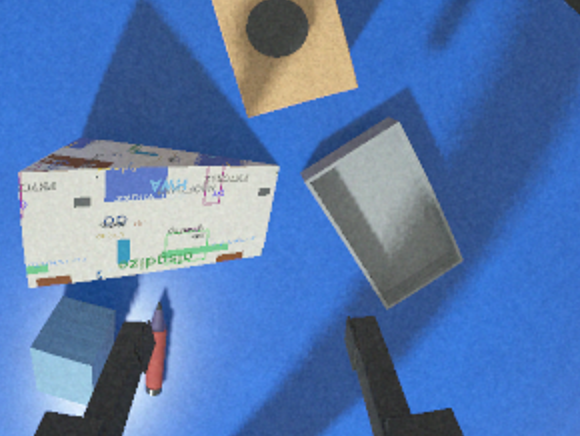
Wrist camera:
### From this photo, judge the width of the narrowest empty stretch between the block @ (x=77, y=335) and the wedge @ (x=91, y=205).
6.0 centimetres

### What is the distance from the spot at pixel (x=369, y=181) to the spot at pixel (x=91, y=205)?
16.0 centimetres

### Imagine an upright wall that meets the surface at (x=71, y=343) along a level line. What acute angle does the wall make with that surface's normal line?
90°

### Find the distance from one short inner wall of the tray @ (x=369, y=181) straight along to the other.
10.7 centimetres

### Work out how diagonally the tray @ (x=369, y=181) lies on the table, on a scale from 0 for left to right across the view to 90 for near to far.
58°

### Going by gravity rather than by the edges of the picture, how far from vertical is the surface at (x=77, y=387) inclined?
90°

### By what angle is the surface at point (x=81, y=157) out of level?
90°

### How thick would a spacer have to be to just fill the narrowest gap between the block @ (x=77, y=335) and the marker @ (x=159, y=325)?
2.6 centimetres

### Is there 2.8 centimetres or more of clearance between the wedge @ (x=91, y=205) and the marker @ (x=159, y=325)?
Yes

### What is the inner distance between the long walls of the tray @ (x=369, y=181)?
6.0 centimetres

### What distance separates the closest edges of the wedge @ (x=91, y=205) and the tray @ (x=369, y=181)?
1.3 centimetres

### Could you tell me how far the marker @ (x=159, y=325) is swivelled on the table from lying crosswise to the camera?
76°

